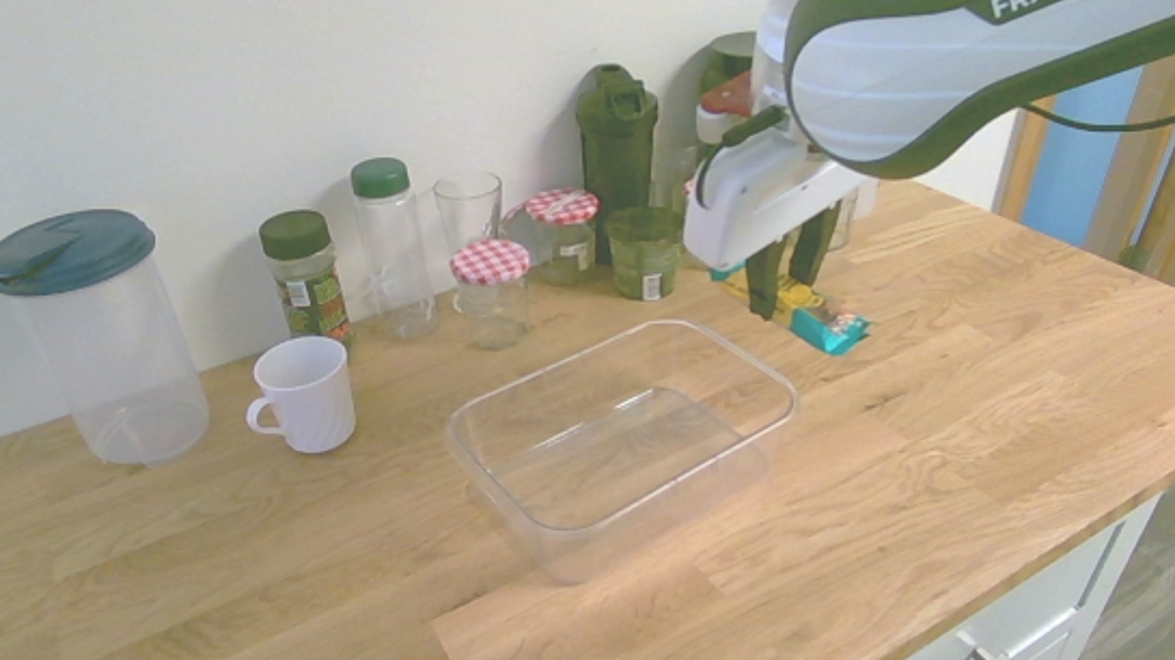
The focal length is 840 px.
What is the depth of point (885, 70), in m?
0.361
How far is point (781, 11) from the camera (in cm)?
48.7
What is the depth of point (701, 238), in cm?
55.7
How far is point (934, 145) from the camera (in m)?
0.374
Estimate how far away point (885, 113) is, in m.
0.371
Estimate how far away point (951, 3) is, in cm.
33.5
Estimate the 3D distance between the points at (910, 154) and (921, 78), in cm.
3.7
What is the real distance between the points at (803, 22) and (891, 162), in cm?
7.7
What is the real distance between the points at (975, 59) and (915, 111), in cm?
3.1
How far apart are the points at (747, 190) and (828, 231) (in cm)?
14.7
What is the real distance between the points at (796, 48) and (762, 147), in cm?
13.6
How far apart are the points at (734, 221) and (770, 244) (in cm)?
7.5
